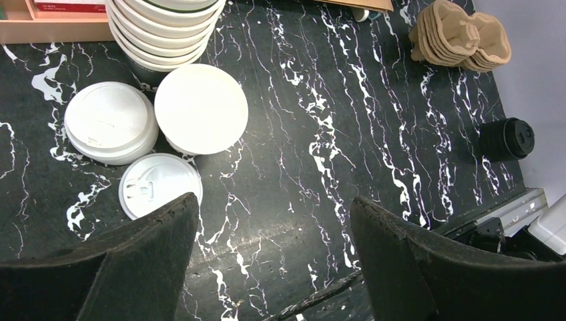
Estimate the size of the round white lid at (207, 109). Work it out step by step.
True size: about 8.7 cm
Edge pixels: (155, 109), (247, 109)
Apparent size = 247 - 155 = 92 px
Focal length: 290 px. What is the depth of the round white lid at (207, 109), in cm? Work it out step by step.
Depth = focal length * true size / apparent size = 290 * 8.7 / 92 = 27.4 cm
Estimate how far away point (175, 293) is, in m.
0.117
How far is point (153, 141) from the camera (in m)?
0.342
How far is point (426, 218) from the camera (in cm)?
53.0
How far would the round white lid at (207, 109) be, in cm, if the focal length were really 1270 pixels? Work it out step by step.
Depth = focal length * true size / apparent size = 1270 * 8.7 / 92 = 120.1 cm
